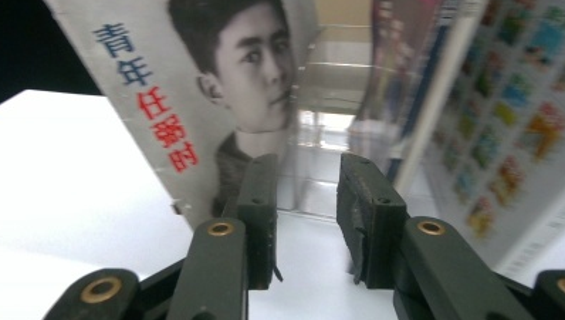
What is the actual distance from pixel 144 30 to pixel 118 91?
41 mm

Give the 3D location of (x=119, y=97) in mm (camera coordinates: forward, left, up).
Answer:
(176, 93, 36)

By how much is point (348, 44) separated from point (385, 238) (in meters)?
0.276

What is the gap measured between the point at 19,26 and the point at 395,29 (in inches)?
62.34

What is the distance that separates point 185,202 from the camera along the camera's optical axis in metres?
0.205

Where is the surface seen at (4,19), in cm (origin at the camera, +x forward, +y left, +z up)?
(117.4, 106.8, 54.1)

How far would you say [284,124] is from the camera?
0.268 m

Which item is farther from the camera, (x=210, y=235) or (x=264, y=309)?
(x=264, y=309)

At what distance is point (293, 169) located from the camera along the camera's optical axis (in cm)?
32.7

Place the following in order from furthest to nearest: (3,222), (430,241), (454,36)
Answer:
(3,222) → (454,36) → (430,241)

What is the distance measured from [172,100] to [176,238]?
13.9 cm

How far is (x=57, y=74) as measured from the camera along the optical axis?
4.698ft

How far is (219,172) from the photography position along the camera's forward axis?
223mm

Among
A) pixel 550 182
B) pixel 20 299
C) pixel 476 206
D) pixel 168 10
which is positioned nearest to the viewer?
pixel 550 182

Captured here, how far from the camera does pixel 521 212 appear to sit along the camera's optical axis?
0.172 m

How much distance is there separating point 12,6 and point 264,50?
1480 millimetres

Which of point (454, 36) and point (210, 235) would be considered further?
point (454, 36)

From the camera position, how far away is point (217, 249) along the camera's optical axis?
0.062m

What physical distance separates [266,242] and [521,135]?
17.6 centimetres

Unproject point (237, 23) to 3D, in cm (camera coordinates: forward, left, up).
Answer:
(22.9, 3.3, 10.2)

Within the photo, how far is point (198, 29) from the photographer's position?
0.680 feet

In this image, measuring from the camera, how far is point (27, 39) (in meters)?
1.266

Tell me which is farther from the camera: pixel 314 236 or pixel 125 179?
pixel 125 179
